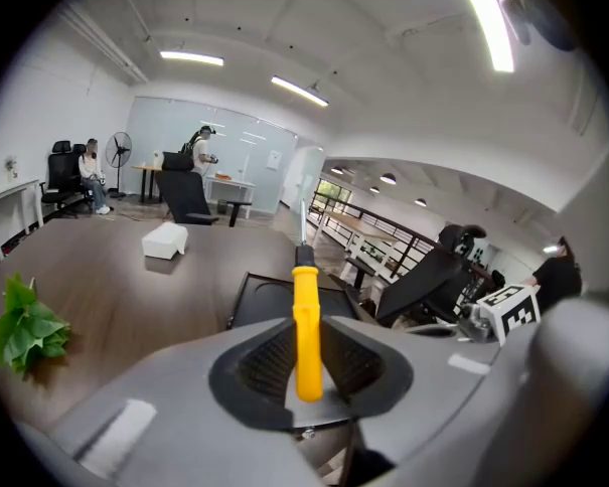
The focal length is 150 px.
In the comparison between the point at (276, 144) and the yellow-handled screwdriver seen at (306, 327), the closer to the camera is the yellow-handled screwdriver seen at (306, 327).
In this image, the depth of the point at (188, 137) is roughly two hundred thirty-eight centimetres.
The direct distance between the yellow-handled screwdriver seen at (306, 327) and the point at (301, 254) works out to six centimetres.
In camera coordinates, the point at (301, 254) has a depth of thirteen centimetres.
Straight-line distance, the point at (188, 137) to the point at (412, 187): five hundred seventy-three centimetres.
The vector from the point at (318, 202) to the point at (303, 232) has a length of four hundred seventy-six centimetres.
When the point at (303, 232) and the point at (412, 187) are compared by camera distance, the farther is the point at (412, 187).
